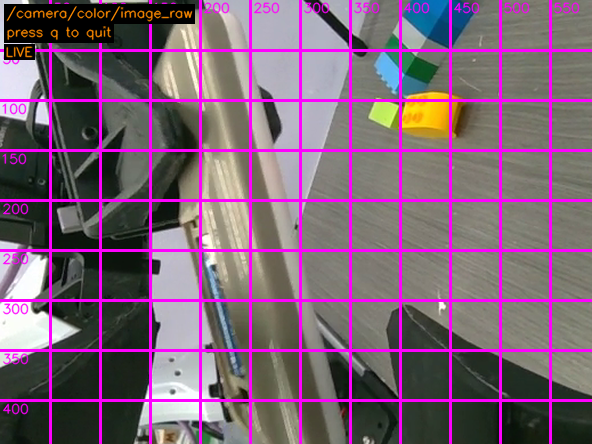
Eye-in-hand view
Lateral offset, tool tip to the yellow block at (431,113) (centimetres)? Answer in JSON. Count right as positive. {"right_cm": 13.7}
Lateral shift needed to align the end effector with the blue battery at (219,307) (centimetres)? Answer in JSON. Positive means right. {"right_cm": -1.5}
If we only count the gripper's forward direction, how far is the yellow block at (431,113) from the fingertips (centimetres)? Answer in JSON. {"value_cm": 29.8}
